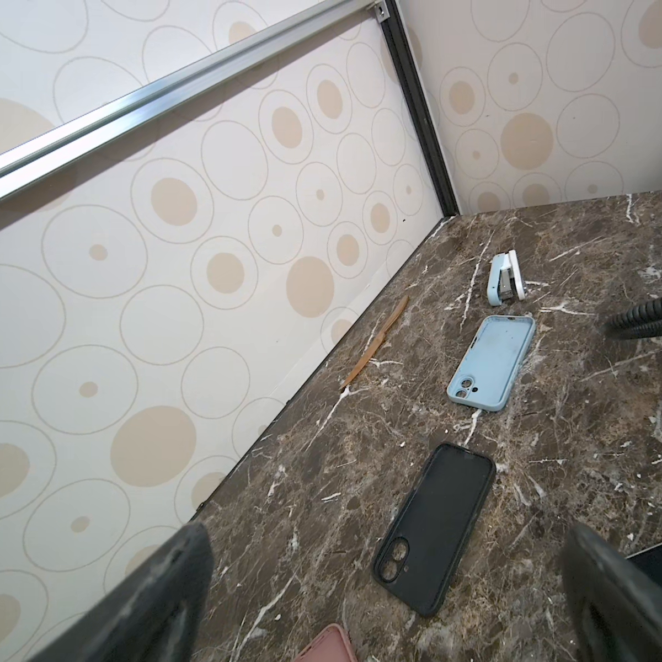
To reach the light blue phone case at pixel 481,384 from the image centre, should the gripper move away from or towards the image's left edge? away from
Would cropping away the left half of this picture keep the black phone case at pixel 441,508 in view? yes
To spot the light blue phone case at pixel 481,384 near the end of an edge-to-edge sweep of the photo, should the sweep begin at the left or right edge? left
